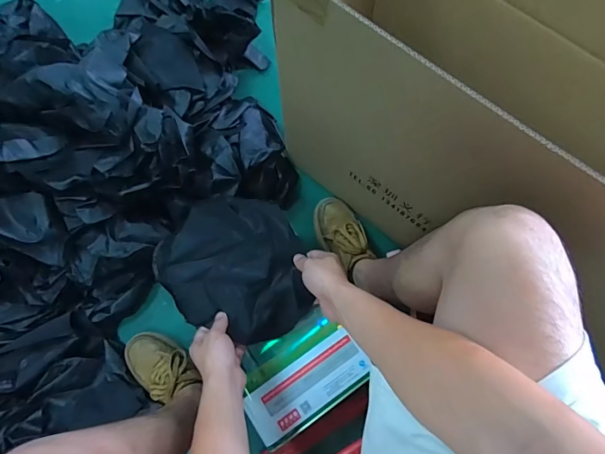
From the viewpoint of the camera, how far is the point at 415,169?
0.665 meters

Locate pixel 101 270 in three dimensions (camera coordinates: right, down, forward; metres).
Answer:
(-0.420, 0.092, 0.817)

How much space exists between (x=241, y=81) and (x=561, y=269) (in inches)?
35.96

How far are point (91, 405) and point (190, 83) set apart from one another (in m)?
0.704

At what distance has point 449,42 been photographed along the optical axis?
72.8cm

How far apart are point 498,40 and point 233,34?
626 mm

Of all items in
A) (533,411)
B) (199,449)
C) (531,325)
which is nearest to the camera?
(533,411)

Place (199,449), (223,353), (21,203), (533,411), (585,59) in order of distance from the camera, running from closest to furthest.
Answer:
(533,411)
(199,449)
(223,353)
(585,59)
(21,203)

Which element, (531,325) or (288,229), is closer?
(531,325)

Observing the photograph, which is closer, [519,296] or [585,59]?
[519,296]

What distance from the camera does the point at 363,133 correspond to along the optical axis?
666 mm

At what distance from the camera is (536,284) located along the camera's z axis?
36.0cm

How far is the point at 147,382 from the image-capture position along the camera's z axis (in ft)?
2.558

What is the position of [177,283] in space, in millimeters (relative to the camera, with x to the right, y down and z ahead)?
(-215, 97, 669)

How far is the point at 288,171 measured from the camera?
93.0 cm

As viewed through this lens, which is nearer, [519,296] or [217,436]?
[519,296]

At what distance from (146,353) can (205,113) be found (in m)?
0.526

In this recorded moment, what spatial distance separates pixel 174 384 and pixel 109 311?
0.743 ft

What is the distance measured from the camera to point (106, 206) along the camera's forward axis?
0.809 metres

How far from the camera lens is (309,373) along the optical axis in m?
0.638

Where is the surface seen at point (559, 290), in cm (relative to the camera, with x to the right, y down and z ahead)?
(23.7, 5.9, 36.1)

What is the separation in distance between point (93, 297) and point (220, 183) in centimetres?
37.1

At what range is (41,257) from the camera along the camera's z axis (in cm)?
78.7
